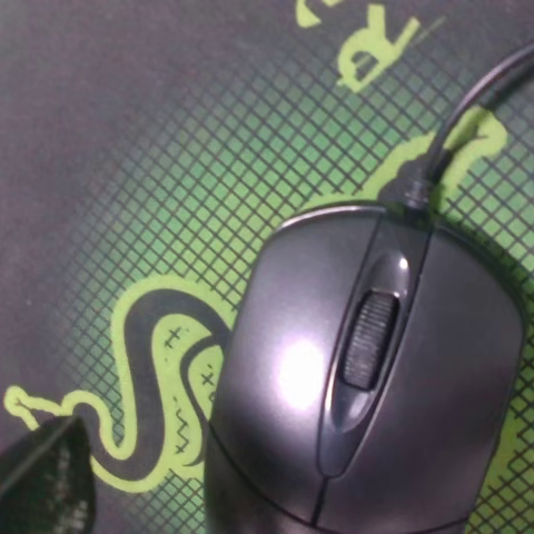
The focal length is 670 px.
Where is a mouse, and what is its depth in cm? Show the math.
Position in the image: (366, 379)
Opposite edges: (225, 352), (504, 414)
Span in the image = sqrt((504 - 225)^2 + (414 - 352)^2) = 286 px
Actual span: about 5.8 cm
Distance = focal length * actual span / span in the image = 670 * 5.8 / 286 = 13.6 cm
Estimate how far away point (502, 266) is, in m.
0.143
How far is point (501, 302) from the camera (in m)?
0.132
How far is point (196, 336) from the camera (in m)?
0.171
